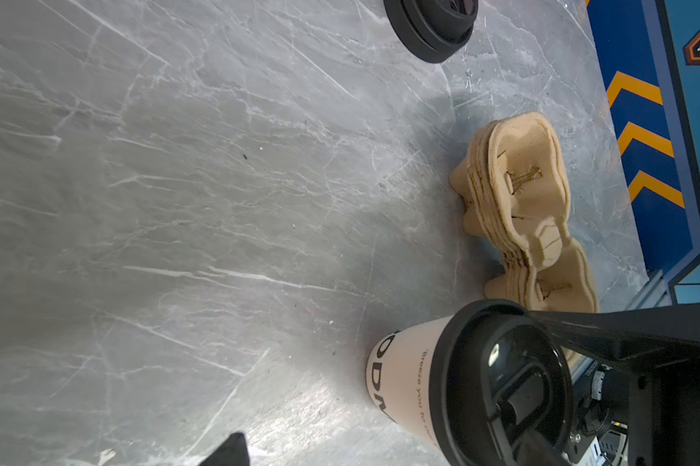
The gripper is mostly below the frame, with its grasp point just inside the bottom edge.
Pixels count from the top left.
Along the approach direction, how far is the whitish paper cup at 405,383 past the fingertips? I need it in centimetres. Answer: Roughly 7.4 cm ahead of the tips.
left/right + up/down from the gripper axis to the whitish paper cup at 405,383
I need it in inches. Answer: You'd move 0.4 in right and 2.0 in down.
